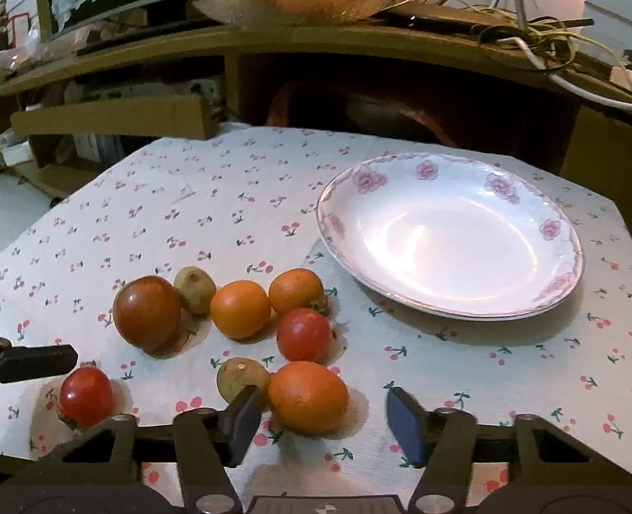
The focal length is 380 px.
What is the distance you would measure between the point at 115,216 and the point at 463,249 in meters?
0.298

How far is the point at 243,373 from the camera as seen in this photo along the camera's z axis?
0.162 meters

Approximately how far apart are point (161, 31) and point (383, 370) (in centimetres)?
68.1

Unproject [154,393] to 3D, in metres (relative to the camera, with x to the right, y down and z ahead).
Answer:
(-0.087, 0.070, 0.177)

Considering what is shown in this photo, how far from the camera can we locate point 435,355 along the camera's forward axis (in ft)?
0.612

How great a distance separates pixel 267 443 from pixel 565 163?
1.277 feet

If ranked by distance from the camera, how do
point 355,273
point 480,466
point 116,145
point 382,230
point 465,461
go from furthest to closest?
point 116,145 > point 382,230 > point 355,273 > point 480,466 > point 465,461

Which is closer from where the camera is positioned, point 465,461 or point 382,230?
point 465,461

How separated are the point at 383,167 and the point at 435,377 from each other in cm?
17.6

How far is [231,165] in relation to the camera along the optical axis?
1.219 ft

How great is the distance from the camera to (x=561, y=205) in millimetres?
297

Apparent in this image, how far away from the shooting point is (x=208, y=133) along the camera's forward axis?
43.5cm

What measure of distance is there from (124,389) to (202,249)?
121 millimetres

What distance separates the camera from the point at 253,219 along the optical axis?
0.290 metres

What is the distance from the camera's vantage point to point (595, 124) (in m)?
0.288

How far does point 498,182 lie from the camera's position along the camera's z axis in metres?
0.276

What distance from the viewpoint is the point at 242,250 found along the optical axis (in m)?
0.268

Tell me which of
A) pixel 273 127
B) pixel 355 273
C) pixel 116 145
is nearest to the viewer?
pixel 355 273

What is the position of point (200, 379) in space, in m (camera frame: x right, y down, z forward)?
(-0.062, 0.064, 0.184)

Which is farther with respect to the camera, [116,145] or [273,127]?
[116,145]

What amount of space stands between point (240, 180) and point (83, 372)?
0.229 metres

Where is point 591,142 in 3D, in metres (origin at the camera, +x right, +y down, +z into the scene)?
(0.284, -0.131, 0.300)

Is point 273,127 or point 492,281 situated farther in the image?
point 273,127
